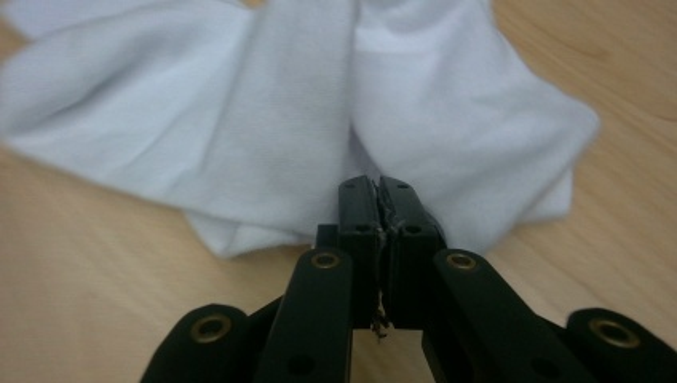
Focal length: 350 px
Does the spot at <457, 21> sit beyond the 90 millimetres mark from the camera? Yes
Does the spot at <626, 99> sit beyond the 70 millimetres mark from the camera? Yes
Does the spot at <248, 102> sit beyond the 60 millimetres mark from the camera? Yes
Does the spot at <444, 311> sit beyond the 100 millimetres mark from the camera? No
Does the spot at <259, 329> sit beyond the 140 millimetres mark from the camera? No
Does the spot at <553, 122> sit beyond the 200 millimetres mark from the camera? No
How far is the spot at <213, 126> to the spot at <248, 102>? Around 14 millimetres
